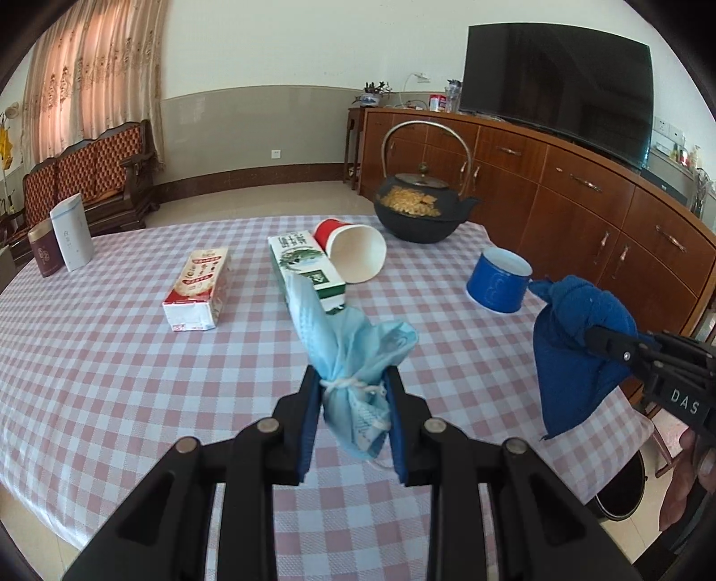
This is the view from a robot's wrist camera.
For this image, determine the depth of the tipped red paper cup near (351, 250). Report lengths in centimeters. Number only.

30.1

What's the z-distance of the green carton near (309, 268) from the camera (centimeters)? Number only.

26.7

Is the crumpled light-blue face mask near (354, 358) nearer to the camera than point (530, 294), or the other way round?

crumpled light-blue face mask near (354, 358)

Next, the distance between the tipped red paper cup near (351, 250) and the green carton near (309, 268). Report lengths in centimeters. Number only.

5.9

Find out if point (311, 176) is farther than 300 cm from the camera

No

